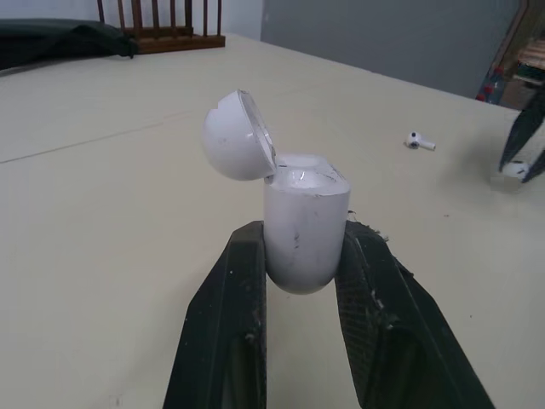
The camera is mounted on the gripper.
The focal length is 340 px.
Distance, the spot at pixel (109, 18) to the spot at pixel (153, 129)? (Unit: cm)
43.2 centimetres
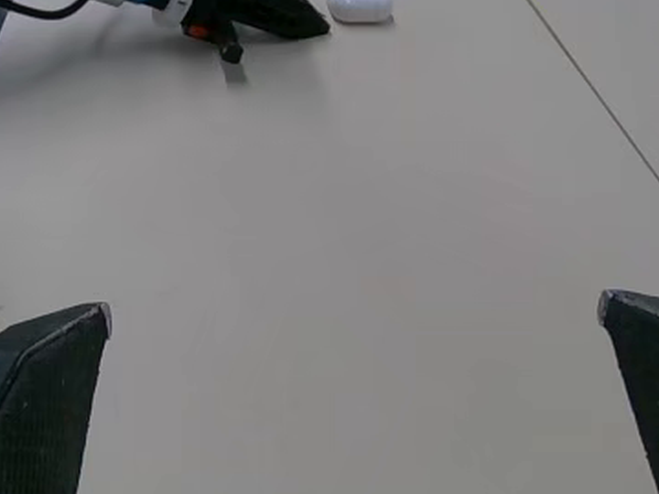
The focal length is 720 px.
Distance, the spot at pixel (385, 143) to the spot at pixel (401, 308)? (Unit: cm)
12.6 centimetres
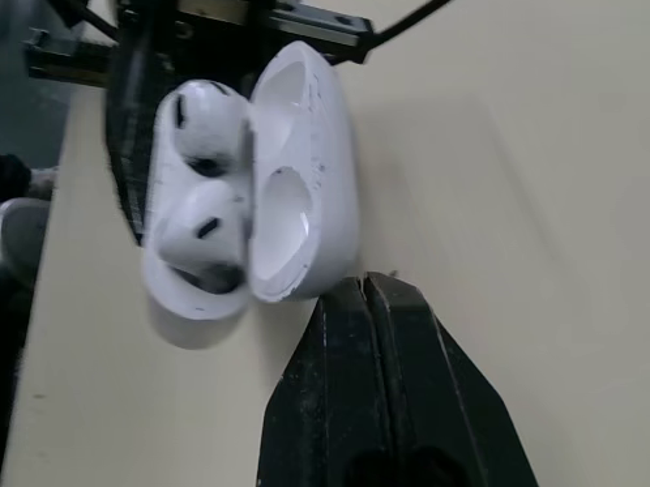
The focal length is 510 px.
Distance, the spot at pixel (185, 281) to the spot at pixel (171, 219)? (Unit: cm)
1.2 centimetres
